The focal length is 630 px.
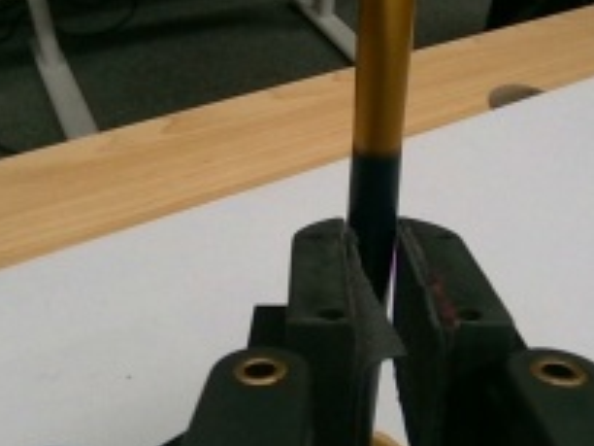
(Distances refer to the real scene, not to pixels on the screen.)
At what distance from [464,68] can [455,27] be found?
1505 millimetres

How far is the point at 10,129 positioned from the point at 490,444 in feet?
5.019

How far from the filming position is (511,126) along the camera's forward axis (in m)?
0.360

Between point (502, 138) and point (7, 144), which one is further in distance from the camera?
point (7, 144)

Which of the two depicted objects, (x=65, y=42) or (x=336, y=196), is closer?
(x=336, y=196)

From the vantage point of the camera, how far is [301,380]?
2.72 inches

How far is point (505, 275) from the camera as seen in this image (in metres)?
0.282

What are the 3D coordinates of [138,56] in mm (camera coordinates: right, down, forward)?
(-404, -423, 1627)

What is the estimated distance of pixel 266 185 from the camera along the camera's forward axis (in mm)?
317

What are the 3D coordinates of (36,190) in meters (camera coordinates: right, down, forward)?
(-0.137, -0.017, 0.334)

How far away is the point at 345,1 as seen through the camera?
191.8cm

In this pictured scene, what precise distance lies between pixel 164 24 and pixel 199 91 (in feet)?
1.086

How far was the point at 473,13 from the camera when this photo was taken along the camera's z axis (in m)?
1.894

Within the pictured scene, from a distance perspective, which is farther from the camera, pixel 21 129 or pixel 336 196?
pixel 21 129

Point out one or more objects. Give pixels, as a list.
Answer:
- stick [385, 45]

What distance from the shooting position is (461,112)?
402mm

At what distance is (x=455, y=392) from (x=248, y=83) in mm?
1550

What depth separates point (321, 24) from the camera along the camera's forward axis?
1750mm
